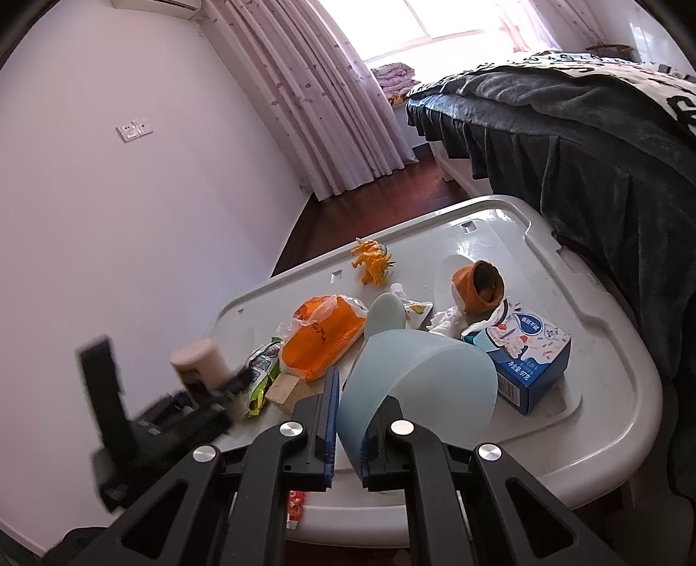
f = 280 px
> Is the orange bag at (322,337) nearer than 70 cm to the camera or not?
Yep.
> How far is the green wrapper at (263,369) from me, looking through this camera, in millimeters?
333 mm.
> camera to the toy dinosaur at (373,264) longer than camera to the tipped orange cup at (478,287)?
Yep.
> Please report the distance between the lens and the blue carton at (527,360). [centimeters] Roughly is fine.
16 cm.
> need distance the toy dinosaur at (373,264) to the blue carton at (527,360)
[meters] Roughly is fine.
0.26 m.
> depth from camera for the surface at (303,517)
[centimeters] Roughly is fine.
18 cm.
